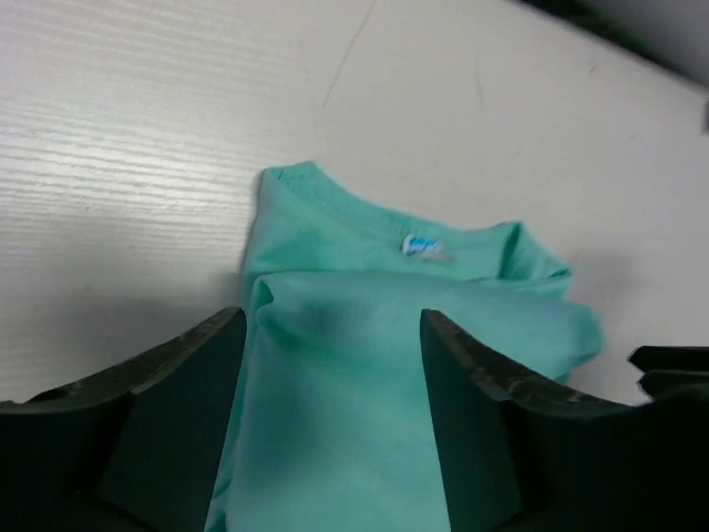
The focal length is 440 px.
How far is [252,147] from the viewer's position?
21.8 cm

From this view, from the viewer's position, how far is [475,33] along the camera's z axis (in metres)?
0.280

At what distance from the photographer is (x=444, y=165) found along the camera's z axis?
279mm

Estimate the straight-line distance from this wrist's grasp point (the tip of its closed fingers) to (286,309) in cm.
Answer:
4.9

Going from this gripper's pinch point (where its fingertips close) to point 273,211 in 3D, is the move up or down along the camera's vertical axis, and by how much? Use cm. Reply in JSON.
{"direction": "up", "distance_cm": 4.6}

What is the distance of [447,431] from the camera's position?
11.1 centimetres

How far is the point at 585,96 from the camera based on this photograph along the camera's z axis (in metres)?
0.341

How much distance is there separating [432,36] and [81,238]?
0.225 meters

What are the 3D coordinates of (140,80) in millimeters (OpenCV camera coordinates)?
(-91, -84, 190)

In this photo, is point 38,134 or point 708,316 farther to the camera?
point 708,316

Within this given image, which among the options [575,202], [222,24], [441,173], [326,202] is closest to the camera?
[222,24]

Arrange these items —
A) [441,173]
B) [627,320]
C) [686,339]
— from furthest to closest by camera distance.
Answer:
[686,339] > [627,320] > [441,173]

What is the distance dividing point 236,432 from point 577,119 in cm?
33.3

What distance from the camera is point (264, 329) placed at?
0.194 metres

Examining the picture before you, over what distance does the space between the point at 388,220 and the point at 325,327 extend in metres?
0.091

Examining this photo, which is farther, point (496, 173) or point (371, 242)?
point (496, 173)

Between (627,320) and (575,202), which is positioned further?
(627,320)

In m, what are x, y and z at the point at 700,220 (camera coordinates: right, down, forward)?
(0.377, -0.053, 0.457)

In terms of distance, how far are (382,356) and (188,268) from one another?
0.103 meters

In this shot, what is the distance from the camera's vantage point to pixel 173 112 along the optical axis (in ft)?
0.650

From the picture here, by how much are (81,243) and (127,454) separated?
5.59 inches

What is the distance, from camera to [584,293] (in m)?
0.367

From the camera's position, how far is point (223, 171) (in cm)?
21.2

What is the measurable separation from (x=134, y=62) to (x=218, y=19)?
0.045m

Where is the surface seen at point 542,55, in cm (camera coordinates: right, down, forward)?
(14.2, -15.5, 31.2)

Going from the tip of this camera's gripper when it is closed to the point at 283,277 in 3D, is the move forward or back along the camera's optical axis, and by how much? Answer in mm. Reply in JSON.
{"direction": "forward", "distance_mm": 49}

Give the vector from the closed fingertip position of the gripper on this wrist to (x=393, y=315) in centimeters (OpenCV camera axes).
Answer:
(2.9, 0.5, 6.3)
